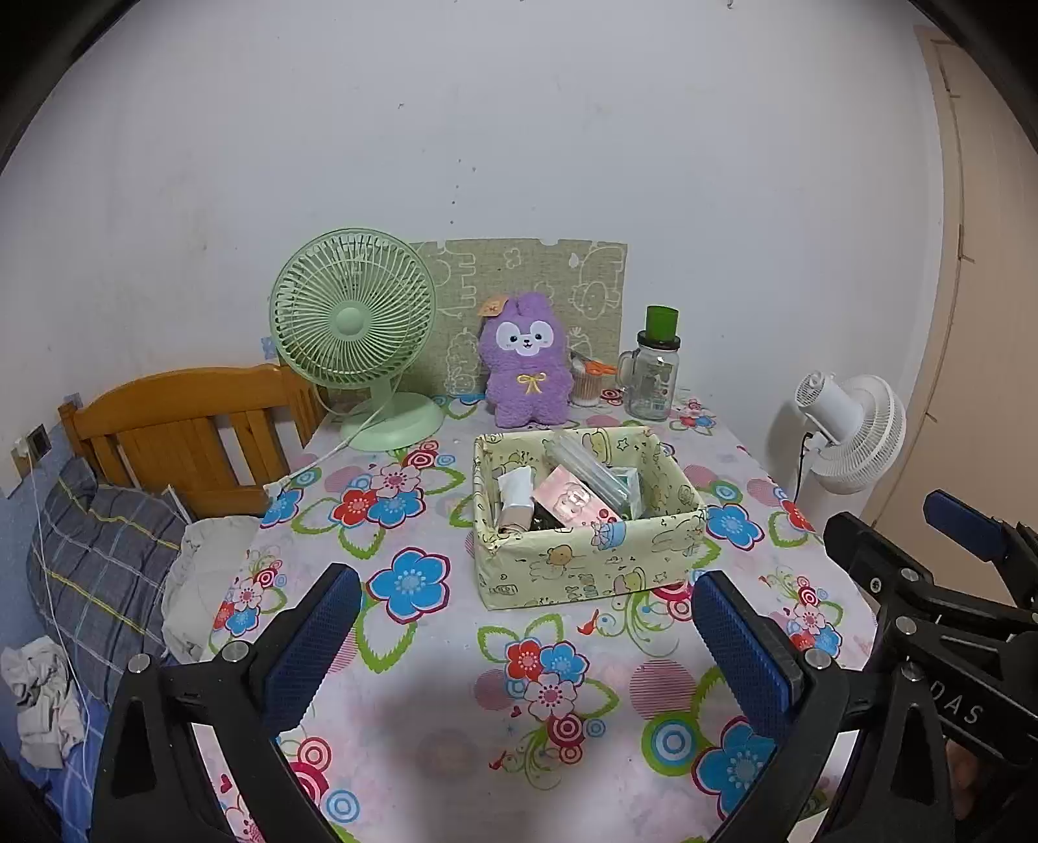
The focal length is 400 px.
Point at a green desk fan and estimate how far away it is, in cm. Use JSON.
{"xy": [355, 299], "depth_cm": 41.2}
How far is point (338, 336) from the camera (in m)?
0.426
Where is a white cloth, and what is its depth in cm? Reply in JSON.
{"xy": [214, 545], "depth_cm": 49.1}
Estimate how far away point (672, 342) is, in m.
0.580
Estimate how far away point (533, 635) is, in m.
0.321
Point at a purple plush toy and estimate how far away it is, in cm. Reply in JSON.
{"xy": [524, 352], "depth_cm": 59.8}
